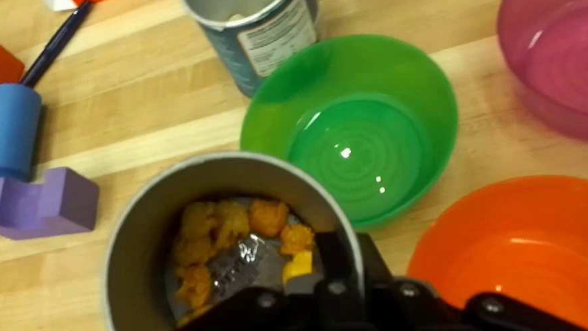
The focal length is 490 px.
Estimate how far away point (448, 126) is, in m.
0.258
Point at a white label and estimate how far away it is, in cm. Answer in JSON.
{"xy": [270, 41], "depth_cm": 29.0}
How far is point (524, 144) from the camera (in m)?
0.283
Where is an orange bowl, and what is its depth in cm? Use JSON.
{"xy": [548, 240], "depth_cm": 25.6}
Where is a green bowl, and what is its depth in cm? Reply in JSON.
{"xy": [351, 114], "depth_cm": 32.4}
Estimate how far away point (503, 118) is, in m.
0.292
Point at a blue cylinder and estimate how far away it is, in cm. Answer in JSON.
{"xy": [5, 159], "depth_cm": 37.9}
